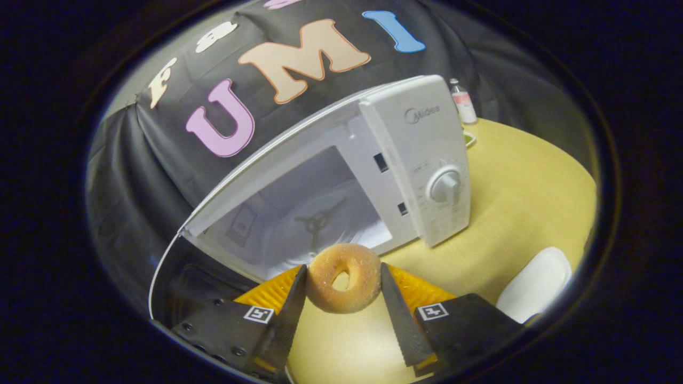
Estimate the distance between the camera and the dial panel seen at (421, 154).
Options: 7.0 cm | 13.2 cm
Answer: 13.2 cm
What depth does the camera see the point at (315, 297) at?
Options: 7.0 cm | 4.5 cm | 10.8 cm
Answer: 10.8 cm
the point at (460, 102) vs the sugared doughnut seen at (347, 301), which is further away
Options: the sugared doughnut seen at (347, 301) | the point at (460, 102)
Answer: the point at (460, 102)
What's the z-distance of the small bottle seen at (462, 101) from the camera?
Options: 69.9 cm | 36.0 cm
Answer: 36.0 cm
